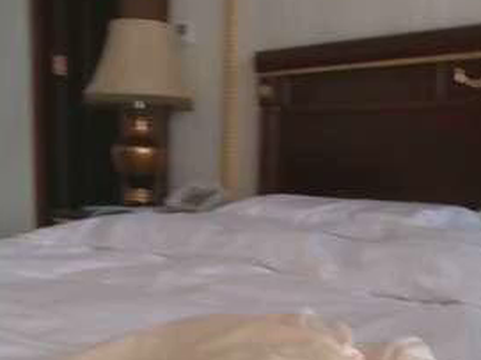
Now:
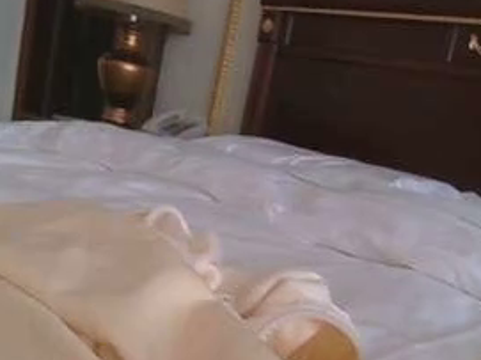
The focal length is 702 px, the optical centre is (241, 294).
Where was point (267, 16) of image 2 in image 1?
[263, 83]
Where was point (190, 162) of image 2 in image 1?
[239, 238]
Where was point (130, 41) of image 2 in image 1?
[139, 127]
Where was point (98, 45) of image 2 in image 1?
[104, 133]
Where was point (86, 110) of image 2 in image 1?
[103, 194]
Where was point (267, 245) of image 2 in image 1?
[336, 306]
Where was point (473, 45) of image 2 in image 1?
[459, 78]
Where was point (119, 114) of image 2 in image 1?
[142, 194]
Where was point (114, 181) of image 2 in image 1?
[185, 271]
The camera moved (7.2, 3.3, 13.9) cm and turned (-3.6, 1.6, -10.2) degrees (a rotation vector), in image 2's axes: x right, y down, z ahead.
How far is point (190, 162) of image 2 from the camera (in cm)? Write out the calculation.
In image 1: (239, 238)
Lens distortion: small
Corrected for the turn = (239, 238) rotated by (3.6, -1.6, 10.2) degrees = (233, 192)
Parallax in x = 233 - 190 = 43 px
Pixels from centre = 233 - 241 = -8 px
Depth = (focal length * move right - pixels from centre * move ahead) / parallax = (702 * 7.2 - (-8) * 13.9) / 43 = (5054.4 - (-111.2)) / 43 = 5165.6 / 43 = 120.1 cm
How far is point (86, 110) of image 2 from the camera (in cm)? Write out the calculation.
In image 1: (103, 194)
Lens distortion: small
Corrected for the turn = (103, 194) rotated by (3.6, -1.6, 10.2) degrees = (105, 123)
Parallax in x = 105 - 86 = 19 px
Pixels from centre = 105 - 241 = -136 px
Depth = (focal length * move right - pixels from centre * move ahead) / parallax = (702 * 7.2 - (-136) * 13.9) / 19 = (5054.4 - (-1890.4)) / 19 = 6944.8 / 19 = 365.5 cm
